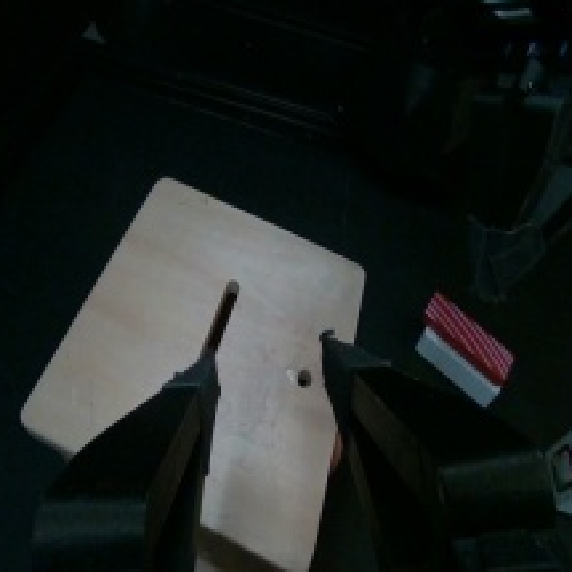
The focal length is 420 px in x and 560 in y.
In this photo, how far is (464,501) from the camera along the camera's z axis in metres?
0.072

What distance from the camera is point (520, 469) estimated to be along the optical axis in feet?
0.245

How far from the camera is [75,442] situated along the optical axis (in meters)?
0.199

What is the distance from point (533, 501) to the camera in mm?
74
